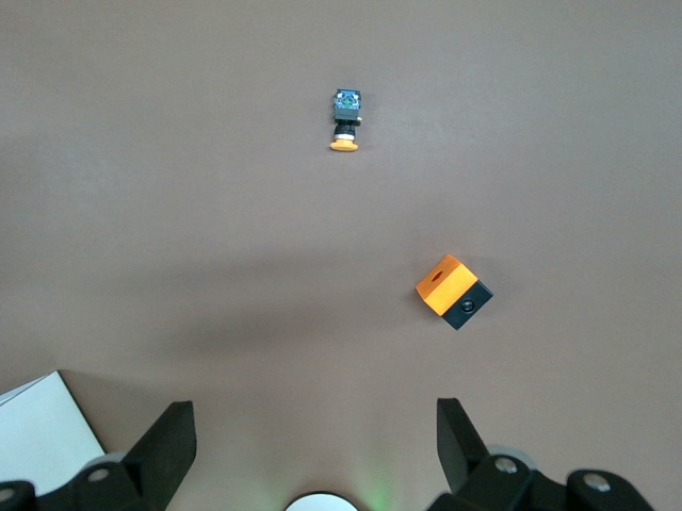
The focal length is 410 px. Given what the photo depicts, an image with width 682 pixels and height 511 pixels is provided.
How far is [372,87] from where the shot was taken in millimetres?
576

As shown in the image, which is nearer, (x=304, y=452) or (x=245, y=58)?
(x=245, y=58)

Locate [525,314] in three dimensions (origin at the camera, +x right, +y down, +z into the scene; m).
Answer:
(0.283, 0.089, 0.637)

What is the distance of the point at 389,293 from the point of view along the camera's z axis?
63.4cm

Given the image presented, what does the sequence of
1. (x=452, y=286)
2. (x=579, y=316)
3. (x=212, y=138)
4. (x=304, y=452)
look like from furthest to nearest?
(x=304, y=452), (x=579, y=316), (x=212, y=138), (x=452, y=286)

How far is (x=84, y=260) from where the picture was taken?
62.8cm

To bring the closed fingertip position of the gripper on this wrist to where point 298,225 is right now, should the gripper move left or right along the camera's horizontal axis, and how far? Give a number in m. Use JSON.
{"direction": "left", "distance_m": 0.056}

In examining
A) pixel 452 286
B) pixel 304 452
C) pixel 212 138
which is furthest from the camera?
pixel 304 452

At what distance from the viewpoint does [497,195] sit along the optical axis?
60.3cm

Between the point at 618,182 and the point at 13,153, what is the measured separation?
887 millimetres

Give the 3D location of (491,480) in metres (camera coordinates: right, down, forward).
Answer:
(0.036, 0.055, 0.100)

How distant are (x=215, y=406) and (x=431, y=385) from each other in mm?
352

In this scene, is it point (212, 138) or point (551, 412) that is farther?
point (551, 412)

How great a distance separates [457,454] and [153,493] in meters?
0.090

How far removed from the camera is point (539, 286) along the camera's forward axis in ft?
2.061

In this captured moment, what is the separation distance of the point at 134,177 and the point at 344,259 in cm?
33.3

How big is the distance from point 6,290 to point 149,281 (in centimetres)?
22.7

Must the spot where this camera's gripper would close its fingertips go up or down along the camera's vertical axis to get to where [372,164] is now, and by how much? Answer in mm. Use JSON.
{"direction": "up", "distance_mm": 194}

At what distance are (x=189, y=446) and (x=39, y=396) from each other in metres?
0.620

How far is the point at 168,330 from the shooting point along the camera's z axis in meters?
0.648

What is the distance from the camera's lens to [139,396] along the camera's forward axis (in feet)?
2.200

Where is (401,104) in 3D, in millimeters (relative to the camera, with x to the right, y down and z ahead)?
(81, -215, 581)

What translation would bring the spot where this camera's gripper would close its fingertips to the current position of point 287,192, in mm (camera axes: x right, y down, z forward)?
(-72, -155, 442)

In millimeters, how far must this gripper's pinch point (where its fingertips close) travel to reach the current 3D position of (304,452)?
593

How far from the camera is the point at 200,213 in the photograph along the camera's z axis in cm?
61.3

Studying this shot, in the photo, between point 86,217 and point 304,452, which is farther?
point 304,452

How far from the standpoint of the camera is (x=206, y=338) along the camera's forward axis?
0.650 metres
